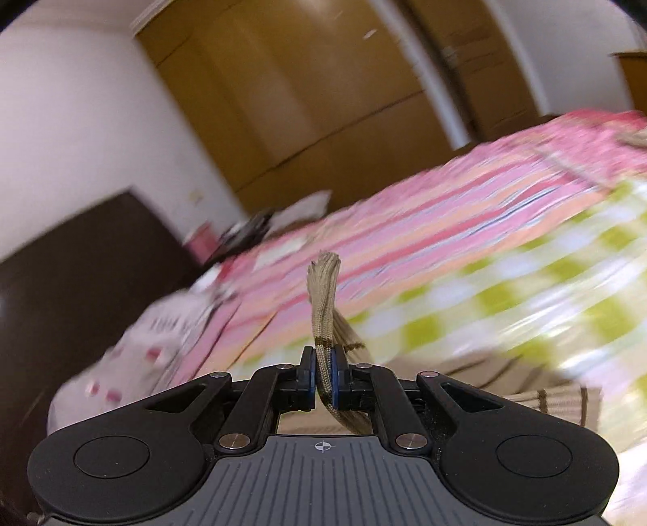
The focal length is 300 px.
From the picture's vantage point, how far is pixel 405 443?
0.180 ft

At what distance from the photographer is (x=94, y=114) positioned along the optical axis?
1.140m

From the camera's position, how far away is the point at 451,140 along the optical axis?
73.22 inches

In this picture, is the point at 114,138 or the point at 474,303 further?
the point at 114,138

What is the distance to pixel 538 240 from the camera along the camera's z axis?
393 millimetres

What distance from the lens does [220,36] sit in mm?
1586

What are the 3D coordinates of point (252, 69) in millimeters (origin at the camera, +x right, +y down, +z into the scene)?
(-511, -1500, 1730)

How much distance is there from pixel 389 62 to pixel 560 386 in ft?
7.054

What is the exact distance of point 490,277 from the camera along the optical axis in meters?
0.388

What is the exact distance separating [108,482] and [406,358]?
0.356m

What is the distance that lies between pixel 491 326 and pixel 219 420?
333mm

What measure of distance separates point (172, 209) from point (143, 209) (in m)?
0.348

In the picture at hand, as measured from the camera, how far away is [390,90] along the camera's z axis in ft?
5.710

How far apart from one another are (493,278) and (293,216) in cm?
117.2

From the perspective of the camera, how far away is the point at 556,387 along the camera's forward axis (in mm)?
208

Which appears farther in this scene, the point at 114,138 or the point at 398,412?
the point at 114,138

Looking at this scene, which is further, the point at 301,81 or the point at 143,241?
the point at 301,81

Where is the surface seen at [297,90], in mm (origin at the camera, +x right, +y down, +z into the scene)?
(-186, -1316, 1794)

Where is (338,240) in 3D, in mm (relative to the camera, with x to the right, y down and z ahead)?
(43, -119, 899)

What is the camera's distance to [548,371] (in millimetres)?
227

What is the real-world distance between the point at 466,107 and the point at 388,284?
2441 millimetres

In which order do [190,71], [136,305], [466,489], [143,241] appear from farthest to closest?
[190,71]
[143,241]
[136,305]
[466,489]

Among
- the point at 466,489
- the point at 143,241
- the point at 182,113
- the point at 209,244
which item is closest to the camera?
the point at 466,489
